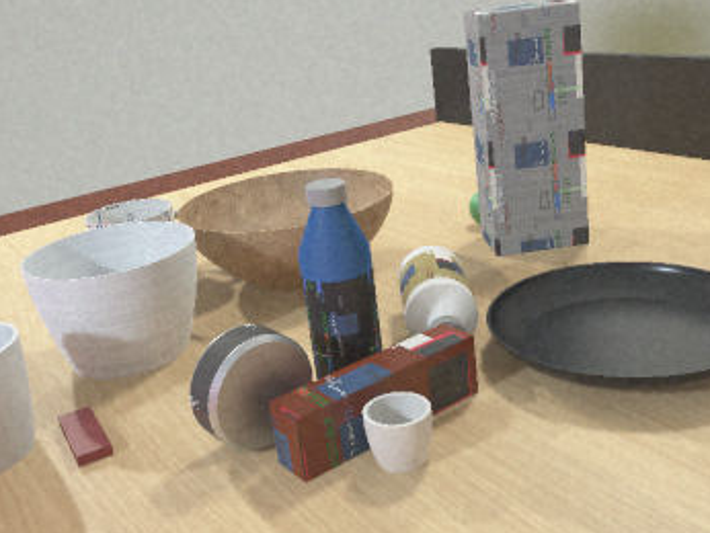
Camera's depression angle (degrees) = 20
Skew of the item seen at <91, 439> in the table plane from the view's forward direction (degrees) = 26
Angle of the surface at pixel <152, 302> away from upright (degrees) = 10
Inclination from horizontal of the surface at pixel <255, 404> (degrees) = 90
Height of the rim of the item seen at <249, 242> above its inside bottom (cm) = 8.3
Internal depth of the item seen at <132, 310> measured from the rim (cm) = 9.9
